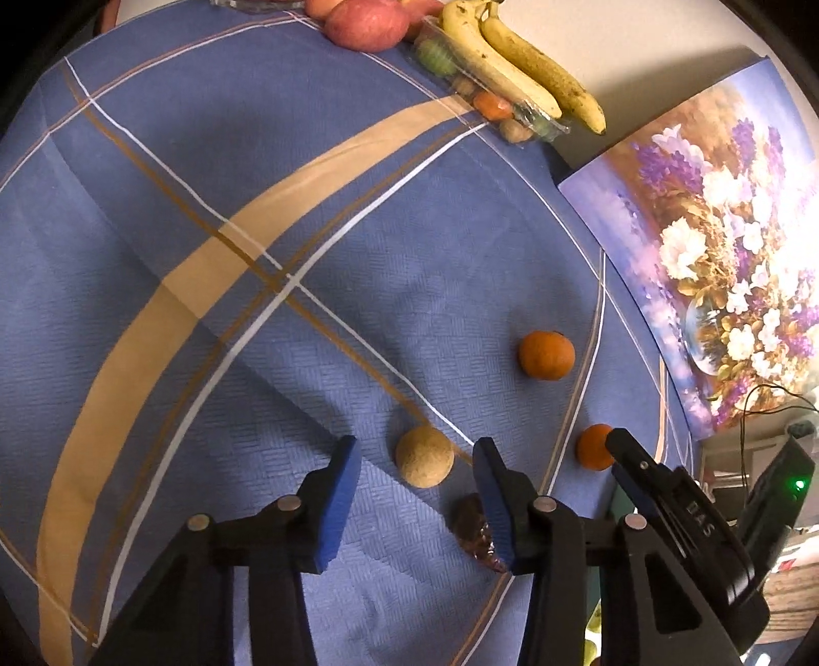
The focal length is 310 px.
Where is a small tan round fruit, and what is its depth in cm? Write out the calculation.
Position in the image: (425, 456)
Edges: (403, 436), (445, 478)
Size in the image = √((445 - 403)² + (478 - 436)²) = 59 px
Physical size ≈ 2.6 cm
Depth = focal length · physical size / size in the image = 310 · 2.6 / 59 = 13.7 cm
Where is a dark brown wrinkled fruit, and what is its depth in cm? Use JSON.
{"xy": [470, 528], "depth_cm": 12.8}
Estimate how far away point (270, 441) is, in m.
0.11
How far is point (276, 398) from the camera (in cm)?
11.5
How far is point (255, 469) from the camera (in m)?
0.11
